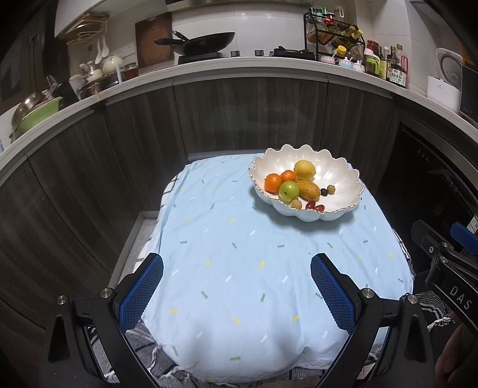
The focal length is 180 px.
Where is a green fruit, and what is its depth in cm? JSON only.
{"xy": [289, 190], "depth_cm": 40.1}
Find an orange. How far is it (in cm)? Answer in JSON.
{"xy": [272, 182], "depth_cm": 42.9}
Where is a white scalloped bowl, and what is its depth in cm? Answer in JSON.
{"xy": [332, 171], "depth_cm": 47.0}
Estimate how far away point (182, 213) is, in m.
0.42
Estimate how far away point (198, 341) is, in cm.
21.2
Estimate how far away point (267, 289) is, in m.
0.28
